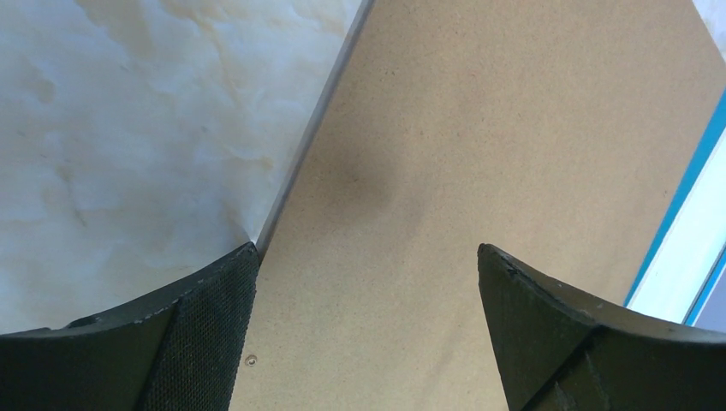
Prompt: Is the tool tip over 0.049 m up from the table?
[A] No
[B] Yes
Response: A

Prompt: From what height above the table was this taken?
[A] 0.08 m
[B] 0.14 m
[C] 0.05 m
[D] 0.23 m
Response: B

